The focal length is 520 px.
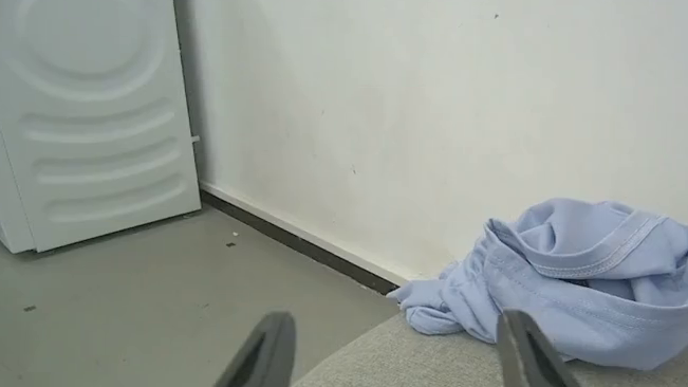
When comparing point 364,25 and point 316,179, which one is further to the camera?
point 316,179

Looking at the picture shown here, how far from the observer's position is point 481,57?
0.842m

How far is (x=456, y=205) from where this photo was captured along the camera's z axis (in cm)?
96.0

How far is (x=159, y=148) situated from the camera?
1518mm

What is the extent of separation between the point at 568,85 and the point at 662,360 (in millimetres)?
534

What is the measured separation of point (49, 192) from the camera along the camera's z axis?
137.1 cm

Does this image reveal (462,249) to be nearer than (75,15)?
Yes

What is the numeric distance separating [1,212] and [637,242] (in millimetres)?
1397

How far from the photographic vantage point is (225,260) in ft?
4.563

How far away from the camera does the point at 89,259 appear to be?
4.683 ft

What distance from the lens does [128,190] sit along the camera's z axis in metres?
1.498

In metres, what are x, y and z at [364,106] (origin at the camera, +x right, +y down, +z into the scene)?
(0.042, -0.172, 1.081)

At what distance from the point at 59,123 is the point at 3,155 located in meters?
0.139

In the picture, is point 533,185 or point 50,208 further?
point 50,208

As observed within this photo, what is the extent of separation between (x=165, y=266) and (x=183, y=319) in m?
0.275

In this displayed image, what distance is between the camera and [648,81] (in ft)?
2.138

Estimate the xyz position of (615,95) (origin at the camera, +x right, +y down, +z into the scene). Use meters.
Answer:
(0.369, -0.135, 0.689)
